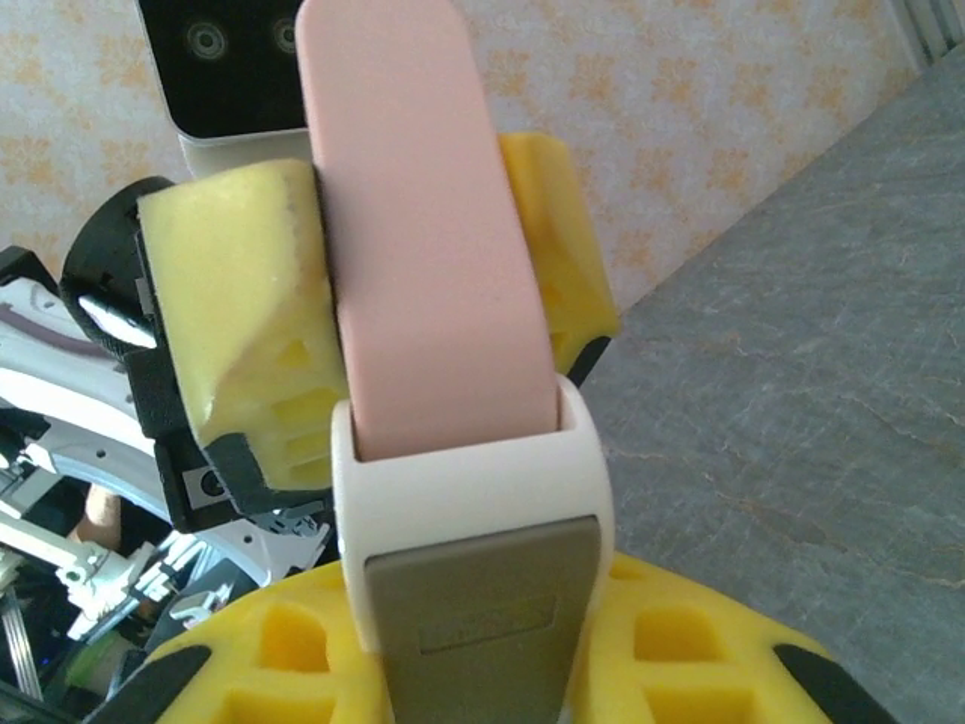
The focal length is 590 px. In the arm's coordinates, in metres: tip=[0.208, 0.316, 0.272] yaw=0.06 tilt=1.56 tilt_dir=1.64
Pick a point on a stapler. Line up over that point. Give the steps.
Stapler: pixel (468, 498)
Spot straight below the gripper: (490, 578)
Gap right in the image ≈ 0.017 m (measured parallel to the ground, though from here the point appears left of the landing spot)
Gap up in the image ≈ -0.018 m (measured parallel to the ground, though from here the point appears above the landing spot)
Image right, in the arm's axes = (cos(yaw), sin(yaw)) = (cos(0.06), sin(0.06)) = (0.998, 0.060)
Image up, in the arm's axes = (-sin(yaw), cos(yaw)) = (-0.060, 0.998)
Move = gap right × image right + gap up × image up = 0.017 × (0.998, 0.060) + (-0.018) × (-0.060, 0.998) = (0.018, -0.017) m
New position = tip + move = (0.208, 0.316) + (0.018, -0.017) = (0.226, 0.299) m
Distance to move = √(0.018² + (-0.017)²) = 0.025 m
Lined up before moving (within 0.02 m)? 0.025 ≥ 0.02, so no
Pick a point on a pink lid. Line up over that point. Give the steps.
Pink lid: pixel (424, 227)
Spot straight below the gripper: (490, 578)
Gap right in the image ≈ 0.027 m (measured parallel to the ground, though from here the point appears left of the landing spot)
Gap up in the image ≈ 0.003 m
Image right, in the arm's axes = (cos(yaw), sin(yaw)) = (cos(0.06), sin(0.06)) = (0.998, 0.060)
Image up, in the arm's axes = (-sin(yaw), cos(yaw)) = (-0.060, 0.998)
Move = gap right × image right + gap up × image up = 0.027 × (0.998, 0.060) + 0.003 × (-0.060, 0.998) = (0.027, 0.005) m
New position = tip + move = (0.208, 0.316) + (0.027, 0.005) = (0.235, 0.321) m
Distance to move = √(0.027² + 0.005²) = 0.027 m
Lined up before moving (within 0.02 m)? 0.027 ≥ 0.02, so no
